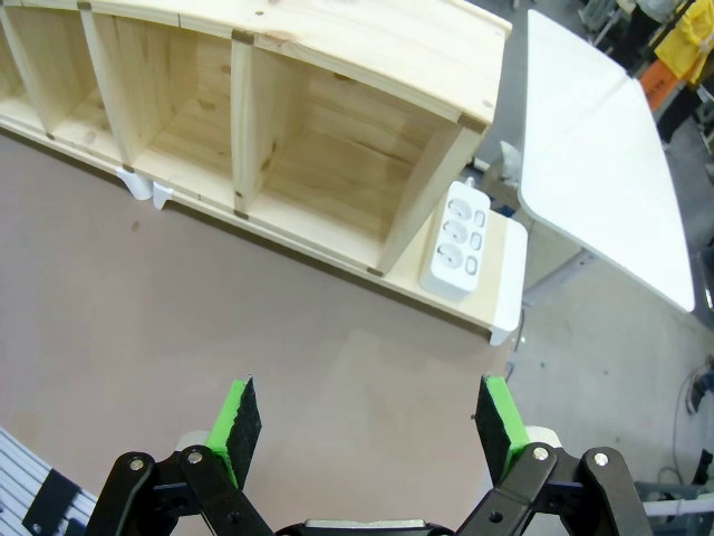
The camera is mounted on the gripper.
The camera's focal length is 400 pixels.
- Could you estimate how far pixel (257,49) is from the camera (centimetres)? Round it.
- Approximately 30 centimetres.
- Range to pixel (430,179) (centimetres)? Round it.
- Roughly 36 centimetres from the viewpoint.
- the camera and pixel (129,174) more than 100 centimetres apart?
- no
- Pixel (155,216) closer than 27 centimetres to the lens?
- no
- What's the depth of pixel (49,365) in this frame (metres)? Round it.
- Depth: 0.42 metres.
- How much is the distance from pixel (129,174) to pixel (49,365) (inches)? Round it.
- They're about 11 inches apart.
